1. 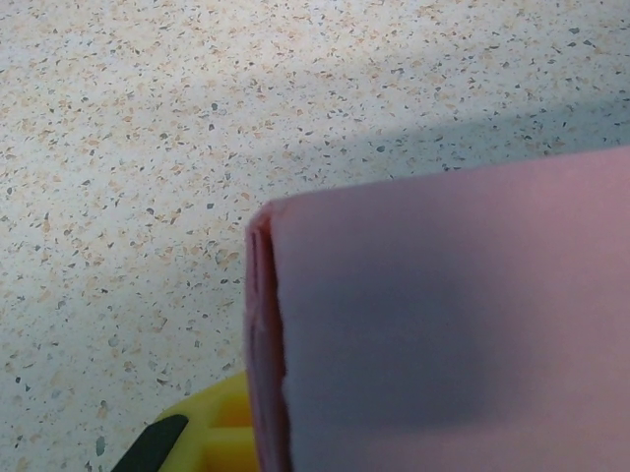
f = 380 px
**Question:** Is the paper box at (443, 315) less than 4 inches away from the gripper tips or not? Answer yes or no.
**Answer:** Yes.

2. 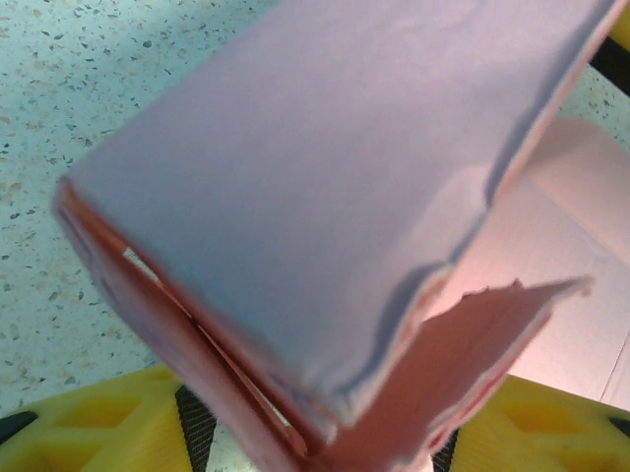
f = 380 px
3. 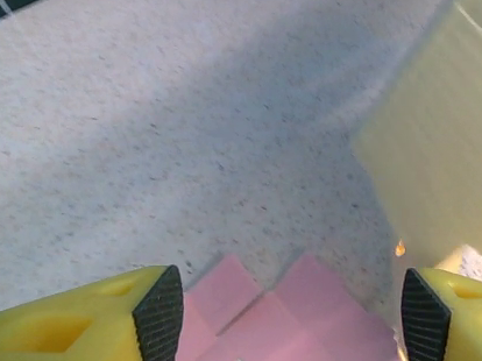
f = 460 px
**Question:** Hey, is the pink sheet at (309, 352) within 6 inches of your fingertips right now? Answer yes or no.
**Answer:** No.

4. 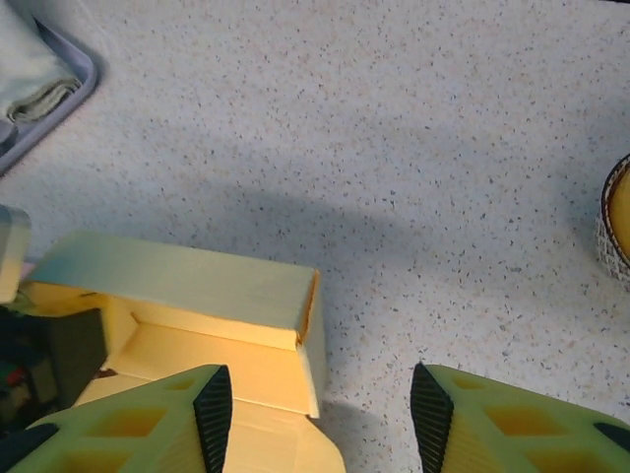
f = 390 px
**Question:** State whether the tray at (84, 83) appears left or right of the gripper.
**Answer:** Left.

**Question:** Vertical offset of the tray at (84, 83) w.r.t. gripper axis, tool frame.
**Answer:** Up 1.7 inches.

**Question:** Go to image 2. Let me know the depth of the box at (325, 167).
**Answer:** 1.4 inches.

